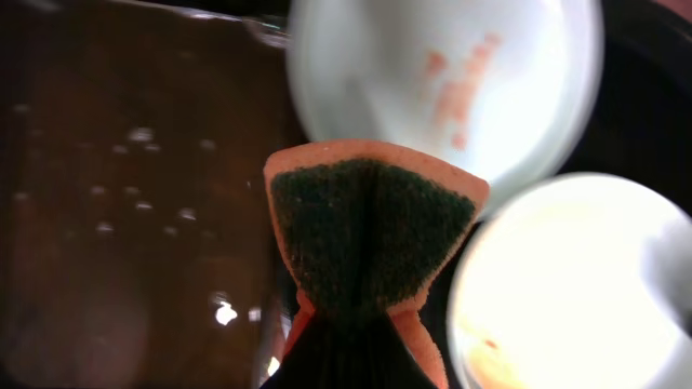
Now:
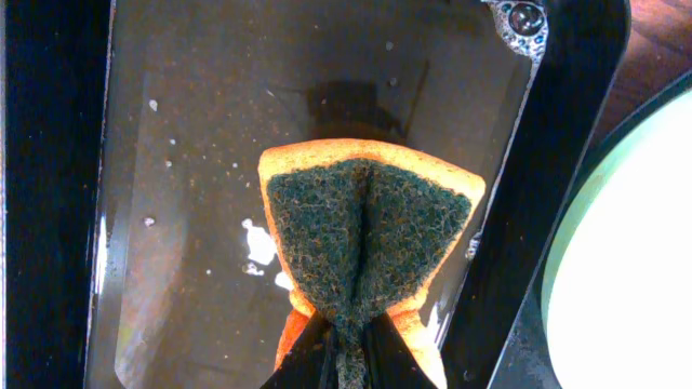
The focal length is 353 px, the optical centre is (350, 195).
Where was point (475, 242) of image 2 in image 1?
hidden
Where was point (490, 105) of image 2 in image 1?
[264, 82]
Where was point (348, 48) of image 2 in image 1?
[160, 55]
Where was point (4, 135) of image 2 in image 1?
out of view
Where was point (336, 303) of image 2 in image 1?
moved
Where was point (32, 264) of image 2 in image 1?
out of view
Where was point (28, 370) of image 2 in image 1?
out of view
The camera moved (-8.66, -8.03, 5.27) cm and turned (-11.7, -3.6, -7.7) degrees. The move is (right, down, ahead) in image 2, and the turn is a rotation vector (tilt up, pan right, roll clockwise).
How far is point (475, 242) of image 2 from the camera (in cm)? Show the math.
In image 1: hidden, so can't triangulate
Depth by eye: about 16.5 cm
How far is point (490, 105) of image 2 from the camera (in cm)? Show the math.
In image 1: (264, 82)
Lens distortion: small
Without the rotation = (264, 82) rotated by (11.7, 3.6, 7.7) degrees = (302, -12)
Parallax in x = 302 - 490 = -188 px
Pixels from centre = 302 - 350 = -48 px
Depth = (focal length * move right - pixels from centre * move ahead) / parallax = (353 * (-8.66) - (-48) * 5.27) / (-188) = (-3056.98 - (-252.96)) / (-188) = -2804.02 / (-188) = 14.9 cm
